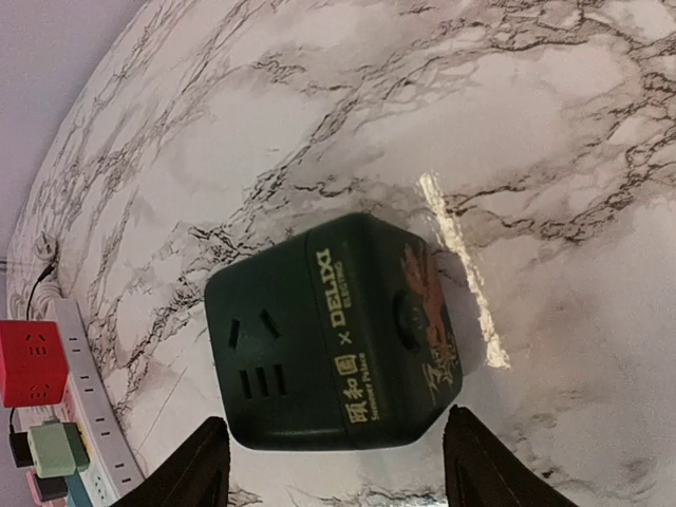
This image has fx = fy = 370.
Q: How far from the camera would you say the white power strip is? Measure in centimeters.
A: 20.5 centimetres
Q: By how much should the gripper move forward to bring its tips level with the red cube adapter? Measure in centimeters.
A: 9.7 centimetres
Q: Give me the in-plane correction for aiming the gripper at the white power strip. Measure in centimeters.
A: 16.5 centimetres to the left / 15.5 centimetres down
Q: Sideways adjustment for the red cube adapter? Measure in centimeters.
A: 24.2 centimetres to the left
